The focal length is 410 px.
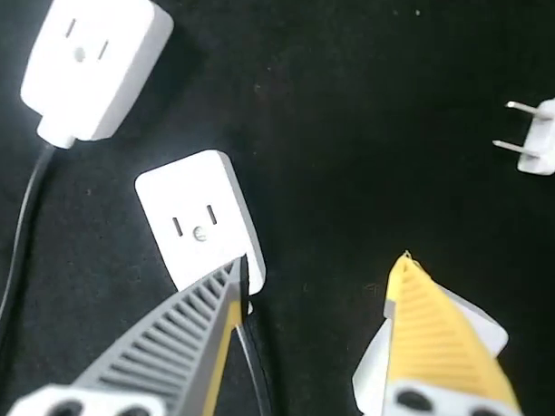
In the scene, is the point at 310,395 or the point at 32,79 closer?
the point at 32,79

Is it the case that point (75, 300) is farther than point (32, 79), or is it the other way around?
point (75, 300)

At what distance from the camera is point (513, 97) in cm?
14.6

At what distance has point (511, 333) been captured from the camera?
15.7 cm

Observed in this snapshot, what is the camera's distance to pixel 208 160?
0.133 m

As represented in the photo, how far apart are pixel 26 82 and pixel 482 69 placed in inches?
6.06

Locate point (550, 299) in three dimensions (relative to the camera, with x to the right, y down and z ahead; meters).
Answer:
(0.100, 0.034, 0.155)

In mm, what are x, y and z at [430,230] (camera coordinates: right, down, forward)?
(56, 8, 153)

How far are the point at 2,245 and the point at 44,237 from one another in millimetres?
18

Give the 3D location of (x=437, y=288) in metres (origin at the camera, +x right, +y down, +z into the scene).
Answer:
(0.044, 0.022, 0.115)

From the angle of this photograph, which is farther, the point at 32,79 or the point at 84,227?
the point at 84,227

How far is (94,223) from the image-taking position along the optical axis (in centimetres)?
15.8

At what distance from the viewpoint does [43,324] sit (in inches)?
6.46

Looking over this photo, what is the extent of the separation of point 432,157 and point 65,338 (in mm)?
158

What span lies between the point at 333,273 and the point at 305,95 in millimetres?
66

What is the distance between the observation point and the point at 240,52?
147 mm

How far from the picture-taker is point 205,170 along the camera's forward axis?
0.133 meters

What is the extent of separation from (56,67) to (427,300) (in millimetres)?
132

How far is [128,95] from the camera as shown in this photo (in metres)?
0.141

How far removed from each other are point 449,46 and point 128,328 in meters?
0.158

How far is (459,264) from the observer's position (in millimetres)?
154
